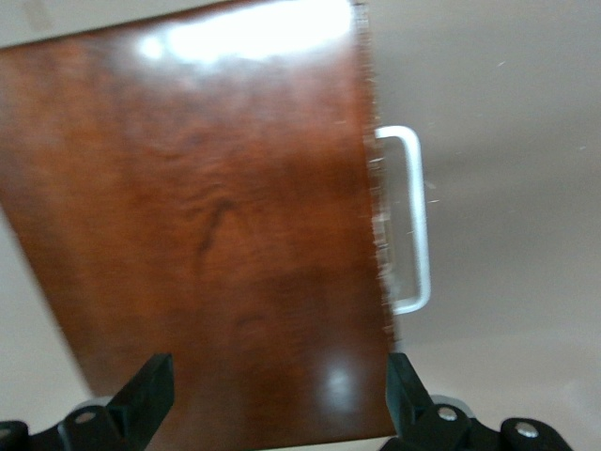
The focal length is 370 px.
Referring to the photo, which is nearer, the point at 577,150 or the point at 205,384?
the point at 205,384

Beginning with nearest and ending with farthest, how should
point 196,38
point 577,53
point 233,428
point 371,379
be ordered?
point 196,38 → point 371,379 → point 233,428 → point 577,53

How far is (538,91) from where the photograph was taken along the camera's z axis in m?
0.403

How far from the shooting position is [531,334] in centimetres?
51.6

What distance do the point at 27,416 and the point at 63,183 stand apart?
564 mm

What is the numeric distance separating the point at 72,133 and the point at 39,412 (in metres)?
0.577

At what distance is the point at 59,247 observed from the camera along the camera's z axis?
0.844ft

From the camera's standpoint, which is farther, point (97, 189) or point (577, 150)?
point (577, 150)

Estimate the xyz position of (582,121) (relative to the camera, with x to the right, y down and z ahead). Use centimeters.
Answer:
(31.9, -12.3, 41.3)

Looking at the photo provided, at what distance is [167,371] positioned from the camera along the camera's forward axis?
0.480 feet

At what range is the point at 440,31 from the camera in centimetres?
38.5

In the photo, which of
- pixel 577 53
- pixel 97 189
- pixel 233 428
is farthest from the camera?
pixel 577 53

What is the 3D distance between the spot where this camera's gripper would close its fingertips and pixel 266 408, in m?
0.167

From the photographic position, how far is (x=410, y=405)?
11.4cm

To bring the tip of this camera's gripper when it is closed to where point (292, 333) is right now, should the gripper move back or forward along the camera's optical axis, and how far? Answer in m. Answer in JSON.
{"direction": "forward", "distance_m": 0.113}

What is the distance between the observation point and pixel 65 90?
0.220 m

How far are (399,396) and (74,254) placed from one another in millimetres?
240

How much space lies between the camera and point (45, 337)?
53.7 centimetres

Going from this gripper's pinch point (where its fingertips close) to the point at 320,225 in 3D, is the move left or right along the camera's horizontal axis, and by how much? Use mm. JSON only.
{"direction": "right", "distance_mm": 22}

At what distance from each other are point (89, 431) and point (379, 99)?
0.399 meters

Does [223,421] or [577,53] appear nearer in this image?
[223,421]

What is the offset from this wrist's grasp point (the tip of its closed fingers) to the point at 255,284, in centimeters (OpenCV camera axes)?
(-2.4, -2.3, 9.9)

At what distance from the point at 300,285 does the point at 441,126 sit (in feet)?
0.907

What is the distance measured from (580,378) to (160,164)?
0.648 meters

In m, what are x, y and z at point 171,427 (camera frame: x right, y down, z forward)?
(-0.115, 0.172, 0.314)

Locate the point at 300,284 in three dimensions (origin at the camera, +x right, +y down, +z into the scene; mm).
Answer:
(-2, 39, 262)

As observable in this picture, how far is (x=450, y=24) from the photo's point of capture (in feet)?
1.255
